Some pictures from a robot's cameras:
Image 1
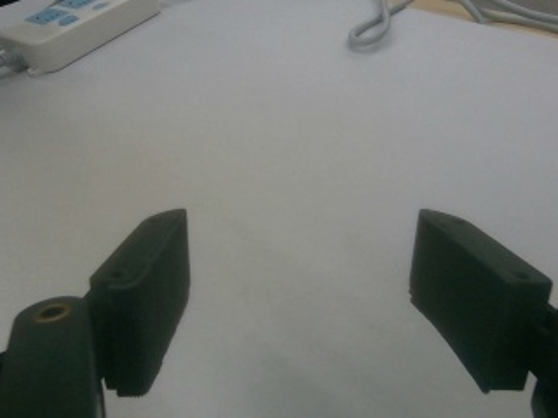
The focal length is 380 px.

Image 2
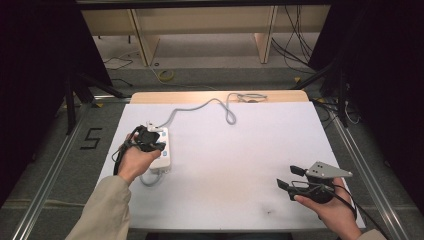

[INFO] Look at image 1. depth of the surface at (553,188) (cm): 23.5
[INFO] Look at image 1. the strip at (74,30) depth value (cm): 35.3
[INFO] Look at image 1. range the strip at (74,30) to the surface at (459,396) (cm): 41.6
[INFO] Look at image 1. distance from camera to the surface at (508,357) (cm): 7.4
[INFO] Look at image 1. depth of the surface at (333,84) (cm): 31.9
